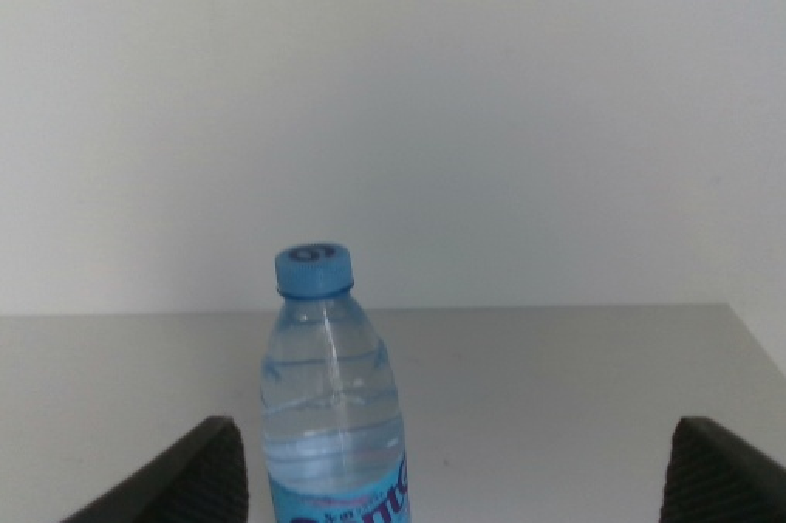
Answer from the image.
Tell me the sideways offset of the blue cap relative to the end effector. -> 5.2 cm left.
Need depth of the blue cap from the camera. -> 30.1 cm.
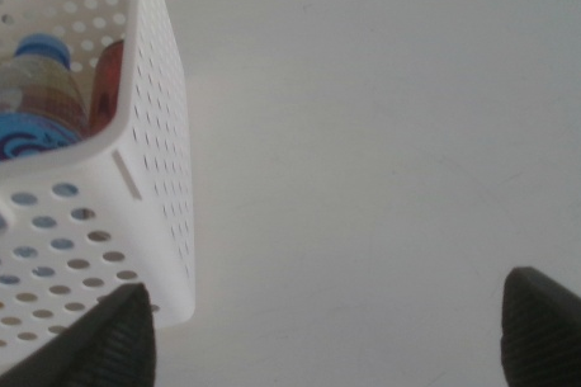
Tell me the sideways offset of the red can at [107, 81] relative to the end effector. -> 13.9 cm left.
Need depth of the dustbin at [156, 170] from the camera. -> 25.9 cm.
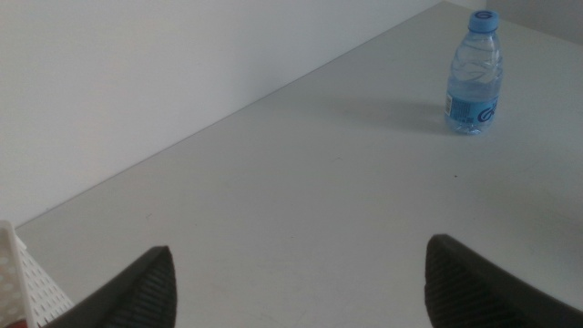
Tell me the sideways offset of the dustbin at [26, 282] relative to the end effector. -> 23.3 cm left.
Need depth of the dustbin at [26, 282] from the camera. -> 35.7 cm.
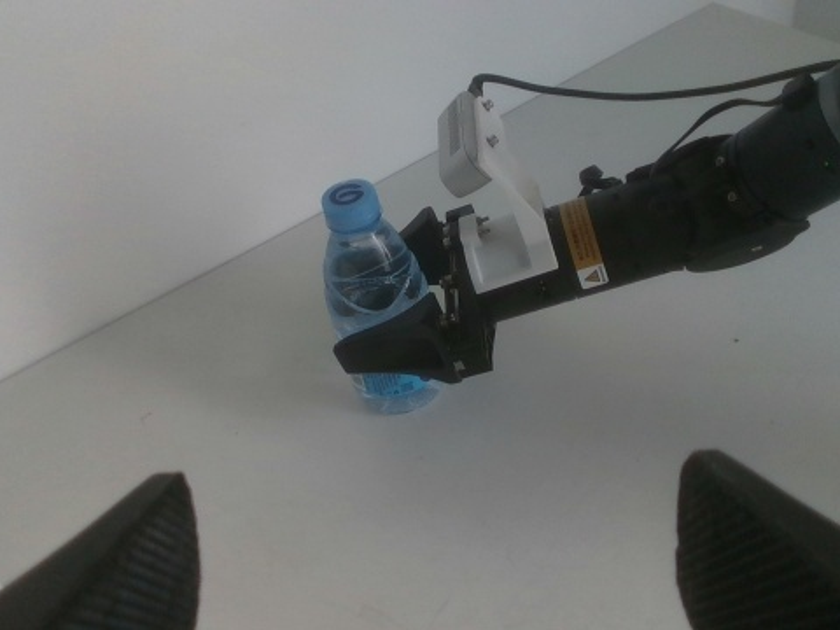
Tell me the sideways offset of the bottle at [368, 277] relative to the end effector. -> 3.2 cm left.
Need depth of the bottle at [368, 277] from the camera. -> 44.3 cm.
